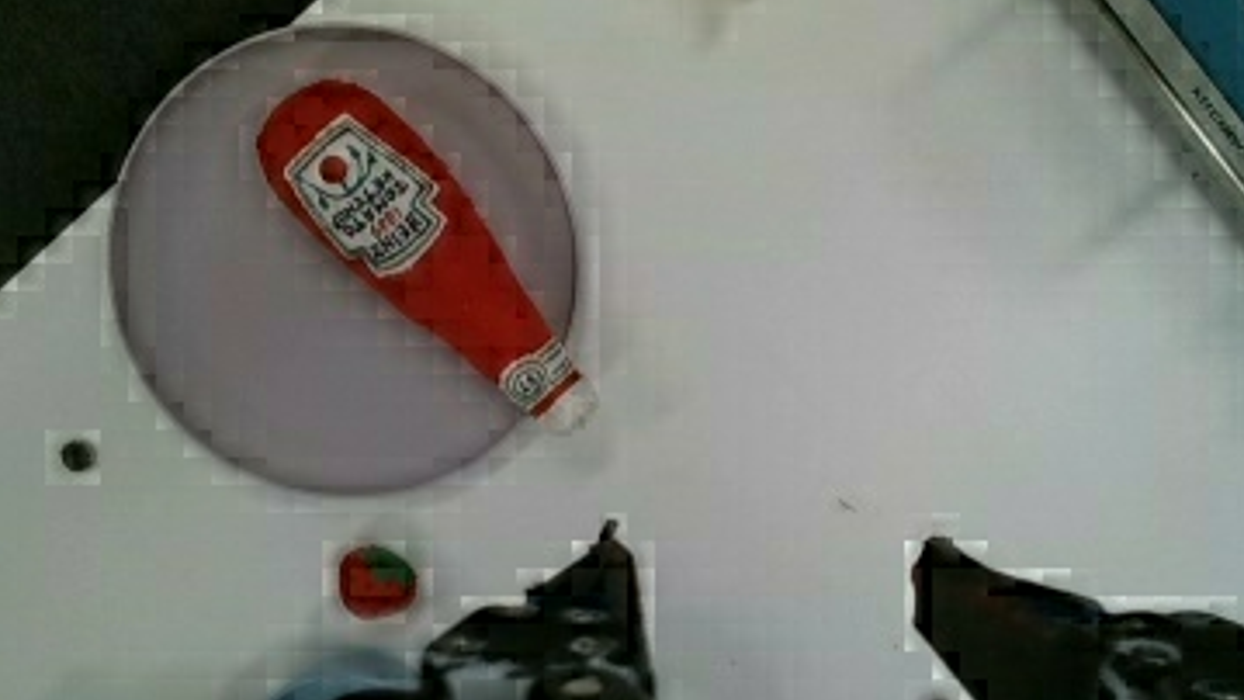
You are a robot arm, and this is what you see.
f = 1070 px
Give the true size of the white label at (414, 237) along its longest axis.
Approximately 7.6 cm
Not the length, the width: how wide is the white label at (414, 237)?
Approximately 5.1 cm
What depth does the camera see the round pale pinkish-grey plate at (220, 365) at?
Approximately 58.4 cm
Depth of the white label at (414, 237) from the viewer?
Approximately 52.8 cm
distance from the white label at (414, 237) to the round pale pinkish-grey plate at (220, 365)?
Approximately 14.1 cm
